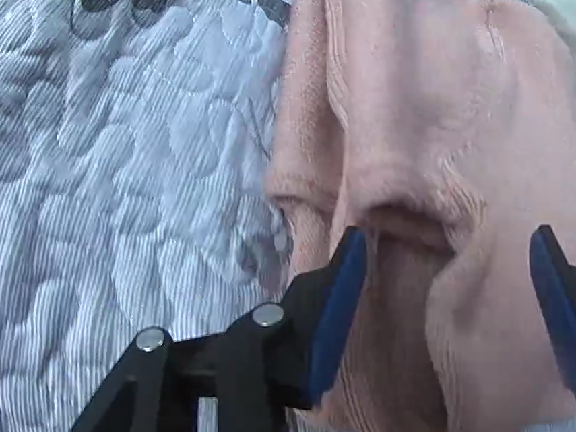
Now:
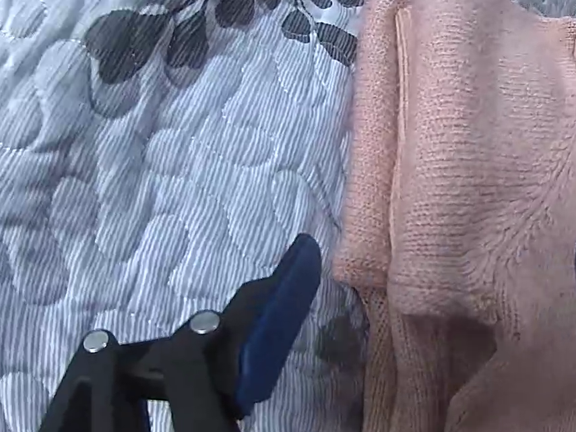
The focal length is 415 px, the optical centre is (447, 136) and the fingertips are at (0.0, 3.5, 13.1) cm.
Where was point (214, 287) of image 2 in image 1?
[151, 188]
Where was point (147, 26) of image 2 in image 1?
out of view
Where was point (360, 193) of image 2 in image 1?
[289, 126]
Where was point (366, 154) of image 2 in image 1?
[292, 93]
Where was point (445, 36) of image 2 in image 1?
[365, 0]
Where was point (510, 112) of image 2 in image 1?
[427, 71]
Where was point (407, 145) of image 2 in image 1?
[334, 91]
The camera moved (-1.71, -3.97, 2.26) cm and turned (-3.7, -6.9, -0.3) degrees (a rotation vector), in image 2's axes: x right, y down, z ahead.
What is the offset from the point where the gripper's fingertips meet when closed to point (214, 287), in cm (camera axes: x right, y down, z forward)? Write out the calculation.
Match in image 1: (151, 188)
Lens distortion: too large to triangulate
Depth by eye ≈ 11.4 cm
Right of the camera ≈ -7.7 cm
Down from the camera ≈ 5.0 cm
Offset = (right, down, depth) − fingertips = (-7.7, 5.0, 11.4) − (0.0, 3.5, 13.1) = (-7.7, 1.5, -1.7) cm
Between the fingers? no
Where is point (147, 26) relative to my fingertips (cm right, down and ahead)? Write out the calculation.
Match in image 1: out of view, so can't triangulate
Depth by eye ≈ 11.2 cm
Right of the camera ≈ -10.4 cm
Down from the camera ≈ -3.8 cm
Offset = (right, down, depth) − fingertips = (-10.4, -3.8, 11.2) − (0.0, 3.5, 13.1) = (-10.4, -7.3, -1.9) cm
Between the fingers? no
